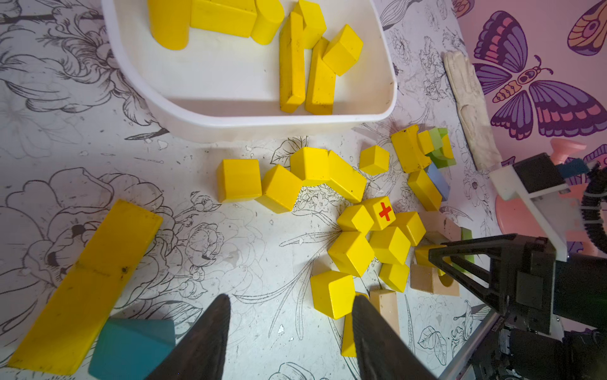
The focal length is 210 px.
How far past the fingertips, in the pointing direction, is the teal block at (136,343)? 0.5 inches from the fingertips.
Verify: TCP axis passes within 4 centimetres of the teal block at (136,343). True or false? False.
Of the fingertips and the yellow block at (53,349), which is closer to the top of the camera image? The fingertips are closer to the top edge than the yellow block at (53,349).
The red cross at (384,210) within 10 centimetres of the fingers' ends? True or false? False.
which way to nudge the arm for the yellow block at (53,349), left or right The yellow block at (53,349)? left.
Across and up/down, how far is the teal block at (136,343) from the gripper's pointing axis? It's 3.7 inches to the left and 1.9 inches down in the gripper's frame.
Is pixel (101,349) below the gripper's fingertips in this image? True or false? True.
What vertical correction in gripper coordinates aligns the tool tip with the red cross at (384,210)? The up/down offset of the red cross at (384,210) from the tool axis, in the gripper's own frame, is 1.7 inches down.
